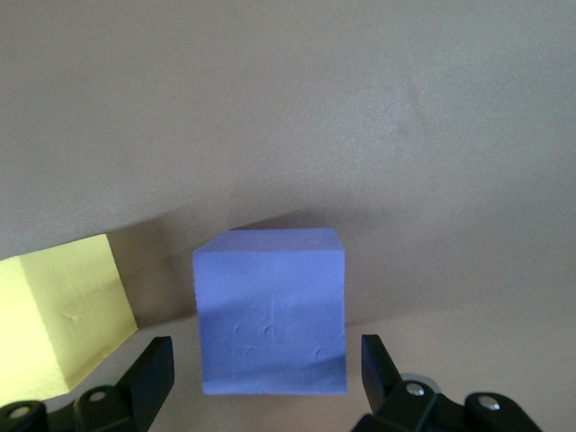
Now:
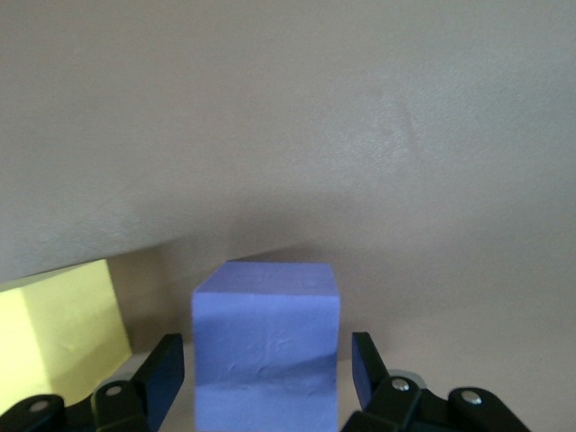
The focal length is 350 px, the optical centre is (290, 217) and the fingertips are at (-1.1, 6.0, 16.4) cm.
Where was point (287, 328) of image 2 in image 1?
[292, 284]
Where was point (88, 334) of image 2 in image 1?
[92, 306]
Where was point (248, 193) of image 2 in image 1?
[247, 159]
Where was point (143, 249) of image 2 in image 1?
[143, 222]
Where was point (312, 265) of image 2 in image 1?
[315, 229]
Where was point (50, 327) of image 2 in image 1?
[52, 296]
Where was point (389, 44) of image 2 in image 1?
out of view
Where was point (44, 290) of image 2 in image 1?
[44, 260]
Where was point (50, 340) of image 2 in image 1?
[53, 309]
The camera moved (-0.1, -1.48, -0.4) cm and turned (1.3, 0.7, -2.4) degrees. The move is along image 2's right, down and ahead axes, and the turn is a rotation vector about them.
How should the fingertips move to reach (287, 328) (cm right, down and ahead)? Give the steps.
Same point in image 1: (292, 284)
Lens distortion: small
With the camera's turn undone = (292, 284) rotated by (-1.3, -0.7, 2.4) degrees = (285, 292)
Parallax in y = 292 - 328 = -36 px
Pixels from centre = 292 - 217 = 75 px
Depth = (focal length * move down - pixels from centre * move ahead) / parallax = (350 * (-1.48) - 75 * (-0.4)) / (-36) = (-518 - (-30)) / (-36) = -488 / (-36) = 13.6 cm
Right of the camera = (x - centre x) * depth / focal length = (287 - 290) * 13.6 / 350 = -0.1 cm
Down from the camera = (y - centre y) * depth / focal length = (328 - 217) * 13.6 / 350 = 4.3 cm
From the fingertips = (right, down, depth) - fingertips = (-0.1, 4.3, 13.6) - (-1.1, 6.0, 16.4) = (1.0, -1.7, -2.8) cm
Between the fingers? no
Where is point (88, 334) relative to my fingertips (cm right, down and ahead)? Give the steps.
Same point in image 1: (92, 306)
Lens distortion: small
With the camera's turn undone = (92, 306) rotated by (-1.3, -0.7, 2.4) degrees = (81, 307)
Parallax in y = 307 - 334 = -27 px
Pixels from centre = 307 - 217 = 90 px
Depth = (focal length * move down - pixels from centre * move ahead) / parallax = (350 * (-1.48) - 90 * (-0.4)) / (-27) = (-518 - (-36)) / (-27) = -482 / (-27) = 17.9 cm
Right of the camera ~ -10.5 cm
Down from the camera ~ 6.1 cm
From the fingertips = (right, down, depth) - fingertips = (-10.5, 6.1, 17.9) - (-1.1, 6.0, 16.4) = (-9.4, 0.1, 1.5) cm
Between the fingers? no
